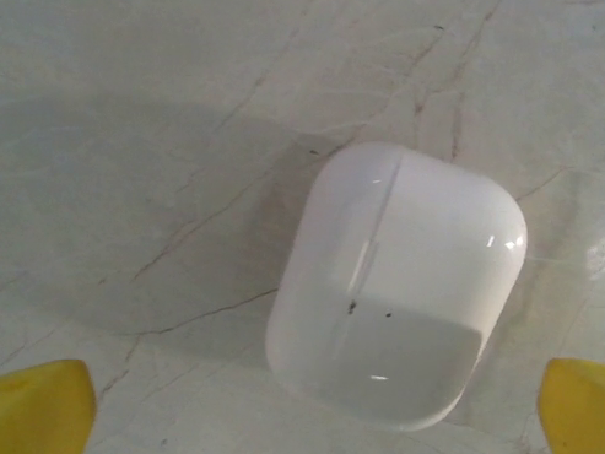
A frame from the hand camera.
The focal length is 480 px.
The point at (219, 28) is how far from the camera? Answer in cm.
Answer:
10.5 cm
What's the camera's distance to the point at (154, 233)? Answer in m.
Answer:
0.122 m
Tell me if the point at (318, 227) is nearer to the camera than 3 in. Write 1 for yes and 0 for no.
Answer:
0
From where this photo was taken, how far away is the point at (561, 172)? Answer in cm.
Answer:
10.0 cm
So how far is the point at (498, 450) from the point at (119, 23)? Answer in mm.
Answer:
138 mm
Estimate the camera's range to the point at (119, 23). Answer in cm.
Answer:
10.9 cm
